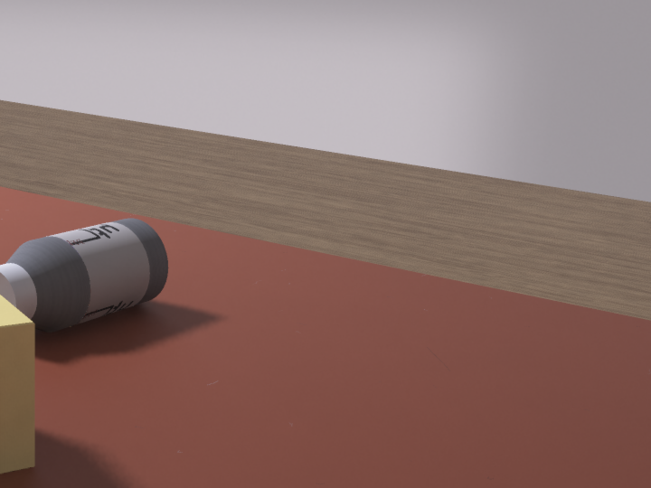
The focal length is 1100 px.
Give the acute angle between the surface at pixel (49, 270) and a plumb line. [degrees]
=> 37 deg.
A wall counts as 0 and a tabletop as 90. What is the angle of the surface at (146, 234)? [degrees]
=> 53 deg.
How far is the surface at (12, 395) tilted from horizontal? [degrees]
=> 90 deg.
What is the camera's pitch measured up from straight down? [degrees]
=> 76 deg.
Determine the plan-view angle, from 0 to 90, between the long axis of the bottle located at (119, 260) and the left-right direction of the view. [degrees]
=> 58 deg.
